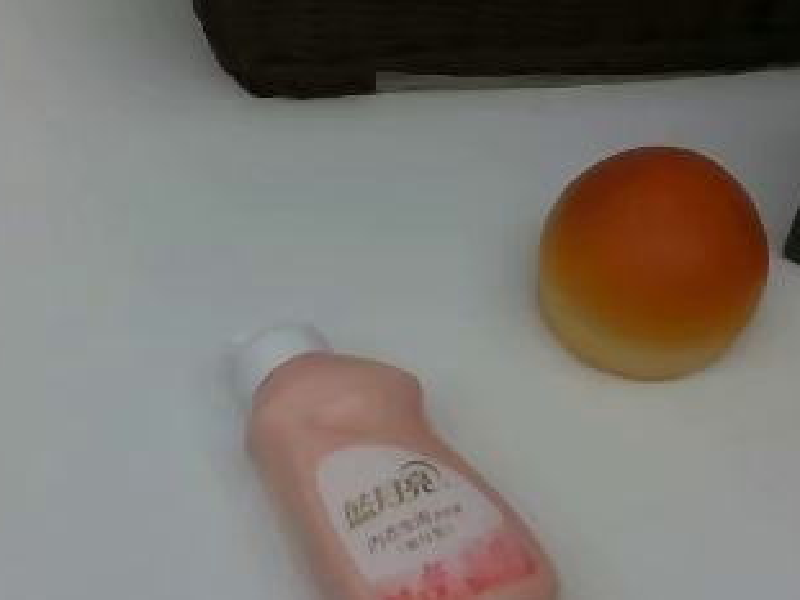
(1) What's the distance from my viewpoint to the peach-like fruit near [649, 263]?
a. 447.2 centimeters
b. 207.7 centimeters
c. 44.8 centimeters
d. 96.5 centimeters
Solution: c. 44.8 centimeters
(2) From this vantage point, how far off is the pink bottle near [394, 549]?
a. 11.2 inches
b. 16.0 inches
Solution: b. 16.0 inches
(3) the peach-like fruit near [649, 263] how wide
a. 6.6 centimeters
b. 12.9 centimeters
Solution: a. 6.6 centimeters
